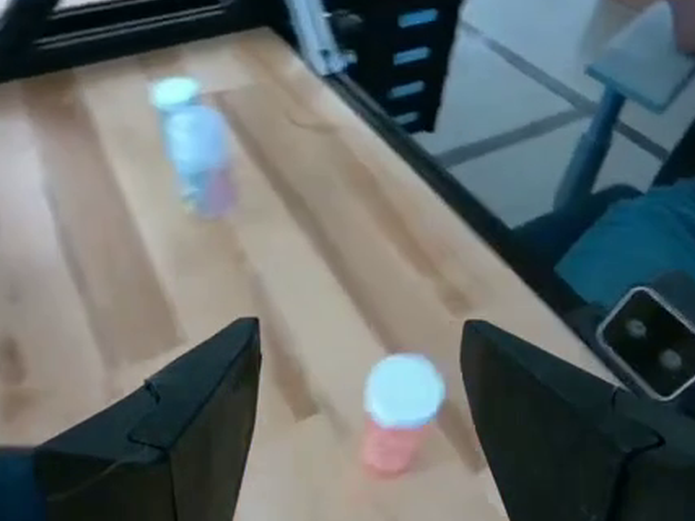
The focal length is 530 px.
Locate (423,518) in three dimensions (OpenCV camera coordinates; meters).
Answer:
(0.031, 0.106, 0.218)

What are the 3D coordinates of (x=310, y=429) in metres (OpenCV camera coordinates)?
(-0.017, 0.076, 0.239)

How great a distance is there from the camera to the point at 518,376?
8.4 centimetres

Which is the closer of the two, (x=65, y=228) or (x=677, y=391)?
(x=677, y=391)

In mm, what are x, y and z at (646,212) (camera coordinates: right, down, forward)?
(337, -54, 607)

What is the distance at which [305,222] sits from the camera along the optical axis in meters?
0.323

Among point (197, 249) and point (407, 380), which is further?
point (197, 249)

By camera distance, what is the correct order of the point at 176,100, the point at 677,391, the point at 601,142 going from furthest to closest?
the point at 601,142 → the point at 176,100 → the point at 677,391

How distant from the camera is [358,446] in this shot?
0.772ft

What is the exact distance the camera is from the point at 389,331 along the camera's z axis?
0.906ft

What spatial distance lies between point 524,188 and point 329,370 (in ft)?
4.930

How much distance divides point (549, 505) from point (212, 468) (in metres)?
0.048

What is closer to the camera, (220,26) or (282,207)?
(282,207)

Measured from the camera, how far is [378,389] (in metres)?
0.186

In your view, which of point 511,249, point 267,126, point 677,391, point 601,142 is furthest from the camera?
point 601,142

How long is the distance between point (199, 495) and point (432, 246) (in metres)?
0.263

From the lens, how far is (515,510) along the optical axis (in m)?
0.087

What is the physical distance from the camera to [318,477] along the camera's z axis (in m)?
0.225

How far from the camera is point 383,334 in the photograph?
27.4cm

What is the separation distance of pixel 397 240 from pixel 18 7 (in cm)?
33.5

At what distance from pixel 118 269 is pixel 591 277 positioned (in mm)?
483

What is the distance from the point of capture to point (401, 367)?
0.191 metres

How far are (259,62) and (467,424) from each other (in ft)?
1.122
